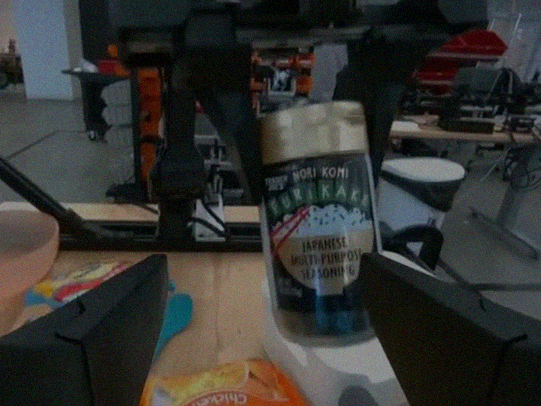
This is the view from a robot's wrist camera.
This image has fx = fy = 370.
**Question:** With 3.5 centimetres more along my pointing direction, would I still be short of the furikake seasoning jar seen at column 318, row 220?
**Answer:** Yes.

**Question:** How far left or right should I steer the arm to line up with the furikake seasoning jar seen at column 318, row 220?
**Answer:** Right by 3.1 centimetres.

